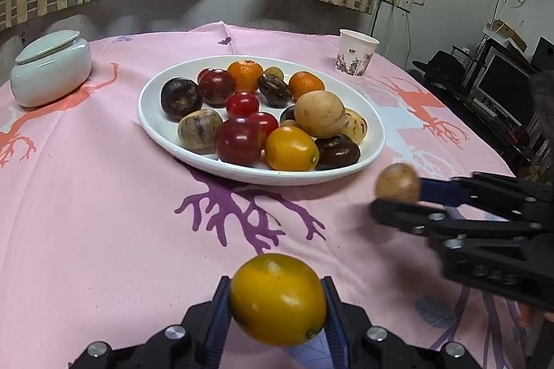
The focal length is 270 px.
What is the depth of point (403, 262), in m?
0.191
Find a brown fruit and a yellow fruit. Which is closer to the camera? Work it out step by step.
Brown fruit: pixel (397, 182), depth ≈ 16.0 cm
Yellow fruit: pixel (276, 294), depth ≈ 9.3 cm
Depths: 9.3 < 16.0
Closer: yellow fruit
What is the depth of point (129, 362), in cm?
6.7
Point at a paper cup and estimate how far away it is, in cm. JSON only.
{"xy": [356, 49], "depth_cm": 37.2}
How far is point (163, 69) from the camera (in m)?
0.315
